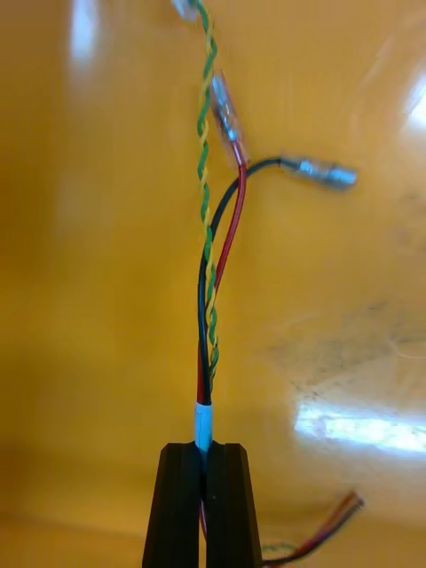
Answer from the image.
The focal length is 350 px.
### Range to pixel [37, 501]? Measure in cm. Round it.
~15 cm

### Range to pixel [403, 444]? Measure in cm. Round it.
~14 cm

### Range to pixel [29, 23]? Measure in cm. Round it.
~9 cm

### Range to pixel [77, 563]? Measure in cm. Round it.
~14 cm

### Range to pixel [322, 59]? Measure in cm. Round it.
~9 cm

